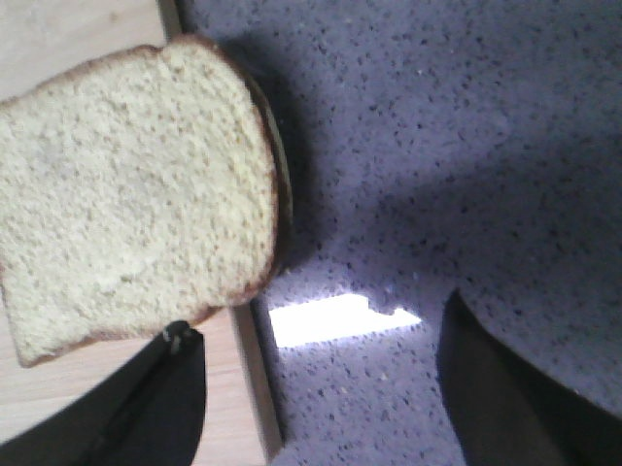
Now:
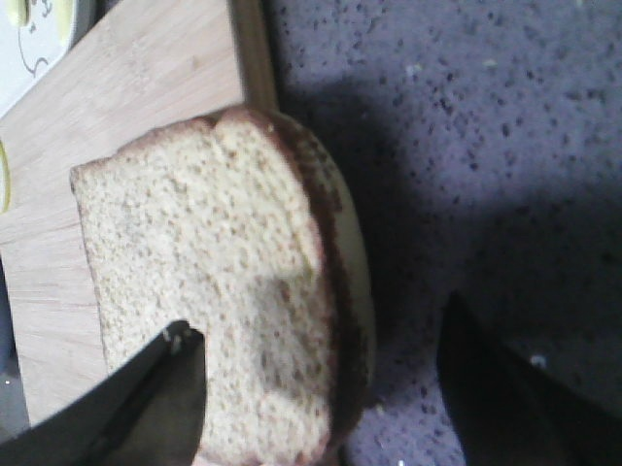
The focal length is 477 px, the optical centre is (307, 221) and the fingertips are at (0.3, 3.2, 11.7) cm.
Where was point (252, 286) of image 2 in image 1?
[199, 169]
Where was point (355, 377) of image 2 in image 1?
[285, 219]
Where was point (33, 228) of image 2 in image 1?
out of view
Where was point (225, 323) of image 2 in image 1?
[173, 207]
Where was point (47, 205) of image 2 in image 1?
out of view
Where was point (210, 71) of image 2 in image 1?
[130, 23]
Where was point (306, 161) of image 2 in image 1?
[243, 70]
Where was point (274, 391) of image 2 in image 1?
[223, 244]
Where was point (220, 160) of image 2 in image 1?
[165, 76]
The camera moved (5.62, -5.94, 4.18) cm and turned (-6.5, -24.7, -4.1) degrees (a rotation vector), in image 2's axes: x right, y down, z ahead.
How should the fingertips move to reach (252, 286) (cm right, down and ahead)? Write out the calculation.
Match in image 1: (199, 169)
Lens distortion: small
Corrected for the turn = (199, 169) rotated by (6.5, 24.7, 4.1) degrees = (414, 112)
Disparity in y = 112 − 286 = -174 px
Pixels from centre = 112 − 221 = -109 px
Depth = (focal length × move down − pixels from centre × move ahead) / disparity = (477 × (-5.94) − (-109) × 4.18) / (-174) = (-2833.38 − (-455.62)) / (-174) = -2377.76 / (-174) = 13.7 cm
Right of the camera = (x − centre x) × depth / focal length = (252 − 307) × 13.7 / 477 = -1.6 cm
Down from the camera = (y − centre y) × depth / focal length = (286 − 221) × 13.7 / 477 = 1.9 cm
Offset = (right, down, depth) − fingertips = (-1.6, 1.9, 13.7) − (0.3, 3.2, 11.7) = (-1.9, -1.3, 2.0) cm
Is that point where the fingertips would close? no
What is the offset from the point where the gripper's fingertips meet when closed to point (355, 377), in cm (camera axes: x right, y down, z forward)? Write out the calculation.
Match in image 1: (285, 219)
Lens distortion: small
Corrected for the turn = (285, 219) rotated by (6.5, 24.7, 4.1) degrees = (503, 168)
Disparity in y = 168 − 377 = -209 px
Pixels from centre = 168 − 221 = -53 px
Depth = (focal length × move down − pixels from centre × move ahead) / disparity = (477 × (-5.94) − (-53) × 4.18) / (-209) = (-2833.38 − (-221.54)) / (-209) = -2611.84 / (-209) = 12.5 cm
Right of the camera = (x − centre x) × depth / focal length = (355 − 307) × 12.5 / 477 = 1.3 cm
Down from the camera = (y − centre y) × depth / focal length = (377 − 221) × 12.5 / 477 = 4.1 cm
Offset = (right, down, depth) − fingertips = (1.3, 4.1, 12.5) − (0.3, 3.2, 11.7) = (1.0, 0.9, 0.8) cm
Is that point where the fingertips would close? maybe
